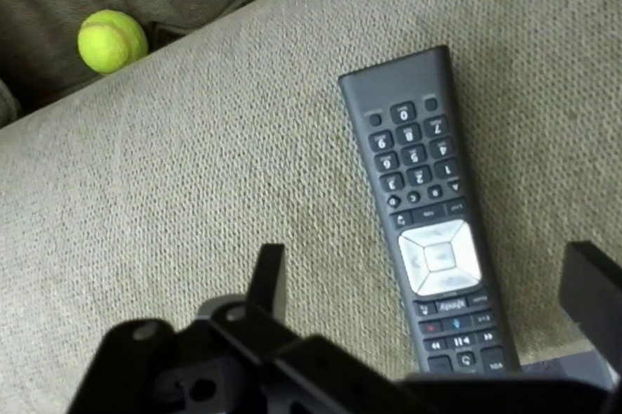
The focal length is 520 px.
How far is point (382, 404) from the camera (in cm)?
8.0
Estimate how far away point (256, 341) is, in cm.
10.4
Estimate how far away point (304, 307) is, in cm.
28.2
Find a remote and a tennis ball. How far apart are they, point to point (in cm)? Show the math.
Remote: at (421, 157), depth ≈ 22.7 cm
Tennis ball: at (112, 41), depth ≈ 47.2 cm
Offset across the image ≈ 27.0 cm
Depth offset = 47.2 - 22.7 = 24.5 cm
Total distance = √(offset across the image² + depth offset²) = √(27.0² + 24.5²) = 36.5 cm
